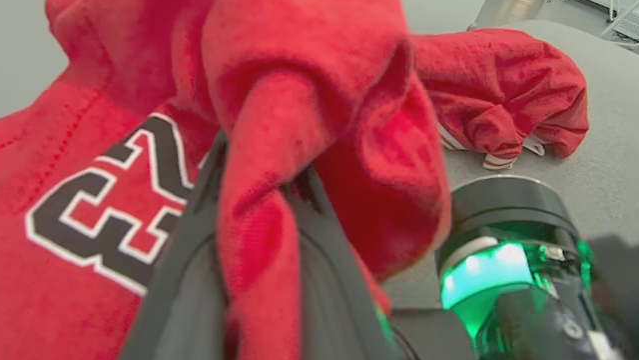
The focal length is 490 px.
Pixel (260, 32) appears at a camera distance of 0.08 metres.
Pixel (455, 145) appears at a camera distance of 0.50 metres.
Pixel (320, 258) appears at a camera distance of 0.07 metres.
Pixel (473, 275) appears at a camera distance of 0.15 metres.
